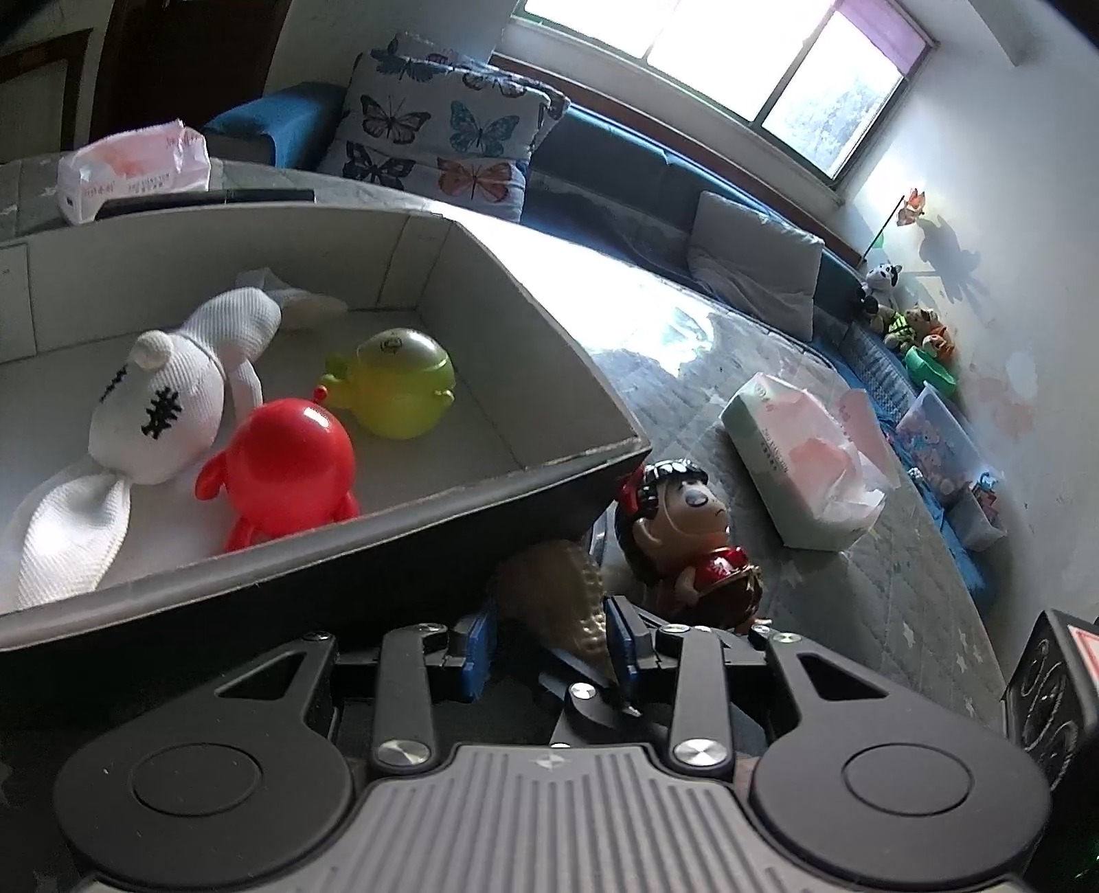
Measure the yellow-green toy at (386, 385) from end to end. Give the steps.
Real span ≈ 4.7 cm
Endpoints: (363, 426), (417, 331)
Apparent span = √((417 - 363)² + (426 - 331)²) = 109 px
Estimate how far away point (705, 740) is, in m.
0.064
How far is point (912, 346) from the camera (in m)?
1.734
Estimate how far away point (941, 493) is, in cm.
144.1
